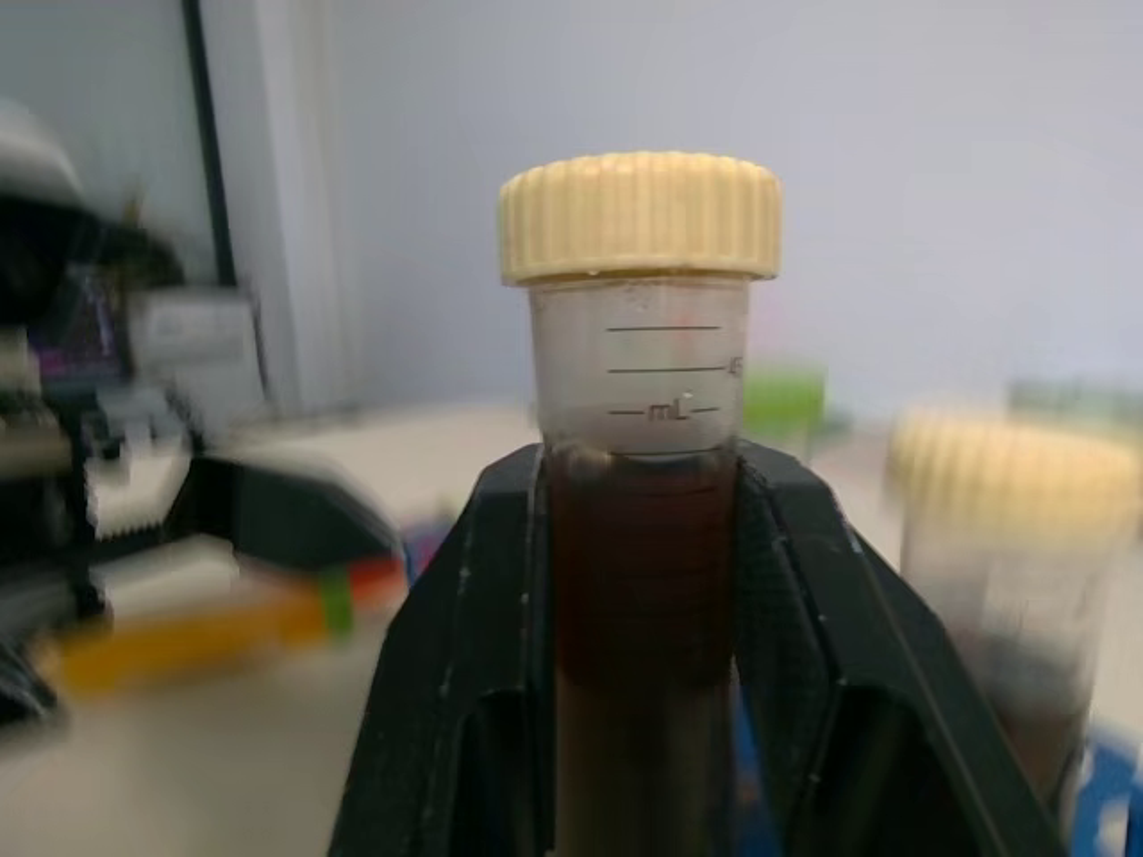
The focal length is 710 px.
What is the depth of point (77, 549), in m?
0.167
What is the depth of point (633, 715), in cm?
8.2
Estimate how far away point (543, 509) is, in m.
0.079
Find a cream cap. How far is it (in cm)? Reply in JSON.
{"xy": [636, 209], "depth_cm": 6.9}
